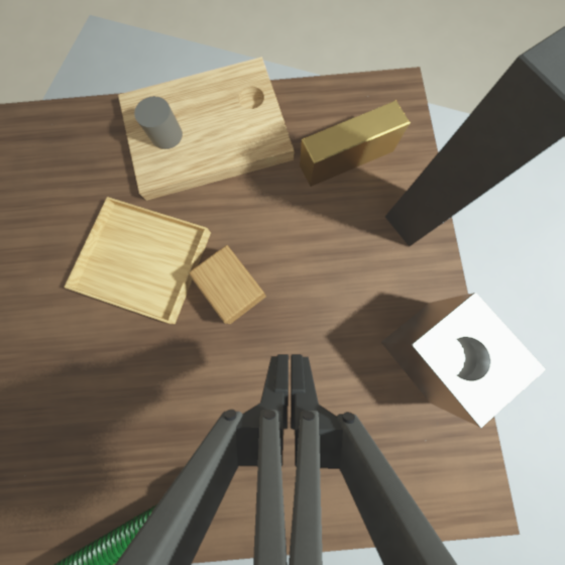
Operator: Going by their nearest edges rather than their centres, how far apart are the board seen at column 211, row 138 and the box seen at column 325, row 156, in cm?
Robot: 0.9
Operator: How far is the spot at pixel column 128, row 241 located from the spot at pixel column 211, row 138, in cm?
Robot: 12.3
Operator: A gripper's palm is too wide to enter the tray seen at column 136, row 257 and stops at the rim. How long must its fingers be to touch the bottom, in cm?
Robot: 1.0
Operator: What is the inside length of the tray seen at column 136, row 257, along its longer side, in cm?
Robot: 9.5
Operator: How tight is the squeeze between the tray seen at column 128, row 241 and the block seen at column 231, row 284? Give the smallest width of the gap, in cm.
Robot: 0.5
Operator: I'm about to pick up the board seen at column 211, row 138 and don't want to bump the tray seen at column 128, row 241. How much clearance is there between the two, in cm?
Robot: 1.2
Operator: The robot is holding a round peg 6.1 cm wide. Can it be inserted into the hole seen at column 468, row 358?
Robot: no
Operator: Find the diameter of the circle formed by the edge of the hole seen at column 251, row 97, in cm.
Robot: 2.6
